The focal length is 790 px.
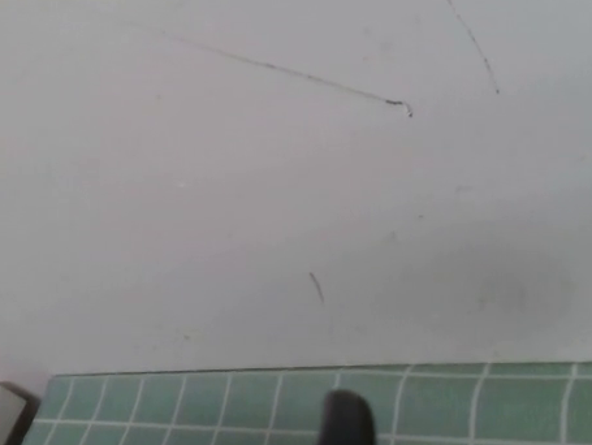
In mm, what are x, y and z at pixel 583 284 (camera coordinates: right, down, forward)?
(135, 29, 378)

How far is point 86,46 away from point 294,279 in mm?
179

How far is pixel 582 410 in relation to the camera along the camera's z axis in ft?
1.366

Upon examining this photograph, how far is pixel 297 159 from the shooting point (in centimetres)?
36.0

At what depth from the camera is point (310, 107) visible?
0.330 m

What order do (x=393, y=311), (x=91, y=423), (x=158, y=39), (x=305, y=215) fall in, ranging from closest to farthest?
(x=158, y=39) < (x=305, y=215) < (x=393, y=311) < (x=91, y=423)

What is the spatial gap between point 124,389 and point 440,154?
412 mm

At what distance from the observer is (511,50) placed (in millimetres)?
278

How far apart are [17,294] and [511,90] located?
0.420m

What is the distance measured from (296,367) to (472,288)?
0.600ft

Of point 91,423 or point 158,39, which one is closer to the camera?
point 158,39

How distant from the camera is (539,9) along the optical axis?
262 mm

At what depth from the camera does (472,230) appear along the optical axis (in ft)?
1.206

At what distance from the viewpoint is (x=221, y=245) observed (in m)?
0.441

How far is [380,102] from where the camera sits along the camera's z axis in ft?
1.035

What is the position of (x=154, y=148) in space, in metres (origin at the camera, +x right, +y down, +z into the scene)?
(-0.069, -0.036, 0.384)

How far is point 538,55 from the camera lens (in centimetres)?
27.7

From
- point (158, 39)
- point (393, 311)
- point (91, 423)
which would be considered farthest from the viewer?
point (91, 423)

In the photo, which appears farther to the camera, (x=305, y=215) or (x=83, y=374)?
(x=83, y=374)

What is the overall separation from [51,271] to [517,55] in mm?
364

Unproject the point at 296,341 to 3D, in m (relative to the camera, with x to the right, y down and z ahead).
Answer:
(0.000, 0.078, 0.515)

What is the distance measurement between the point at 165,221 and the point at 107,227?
0.046 meters

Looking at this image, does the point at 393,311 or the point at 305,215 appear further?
the point at 393,311
